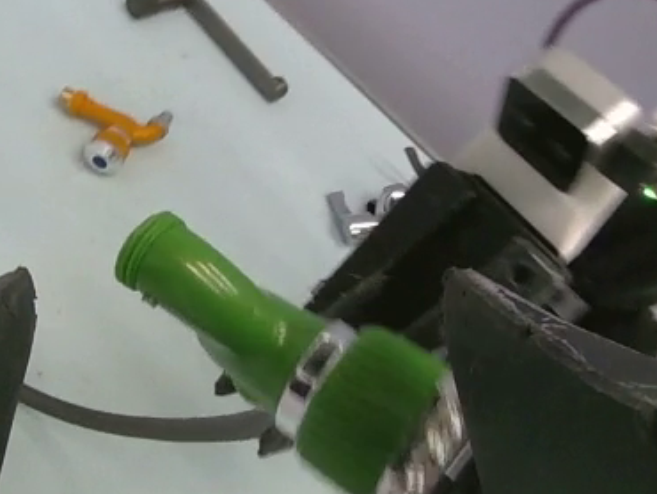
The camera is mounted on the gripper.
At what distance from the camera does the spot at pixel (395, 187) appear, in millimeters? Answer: 774 mm.
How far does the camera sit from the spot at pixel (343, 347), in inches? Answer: 6.2 in.
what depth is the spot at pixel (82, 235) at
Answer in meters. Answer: 0.616 m.
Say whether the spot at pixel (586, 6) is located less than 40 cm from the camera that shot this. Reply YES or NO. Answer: NO.
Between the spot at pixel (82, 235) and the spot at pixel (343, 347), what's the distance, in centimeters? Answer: 51.3 cm.
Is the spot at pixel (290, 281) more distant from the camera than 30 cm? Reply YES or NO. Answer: YES.
